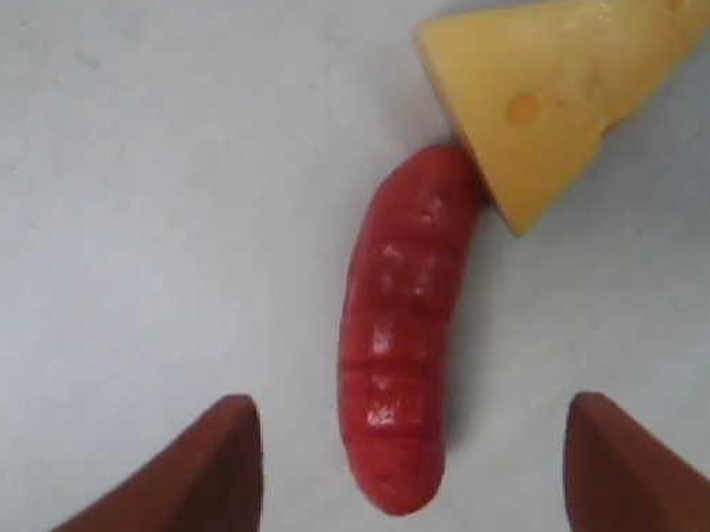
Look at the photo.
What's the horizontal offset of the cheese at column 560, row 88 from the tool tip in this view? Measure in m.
Right by 0.031 m
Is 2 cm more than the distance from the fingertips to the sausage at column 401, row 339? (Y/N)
N
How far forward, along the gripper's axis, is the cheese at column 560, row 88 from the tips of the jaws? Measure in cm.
Approximately 5.0 cm
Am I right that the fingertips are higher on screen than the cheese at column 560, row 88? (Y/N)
N
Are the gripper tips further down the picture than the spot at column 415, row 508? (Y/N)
N
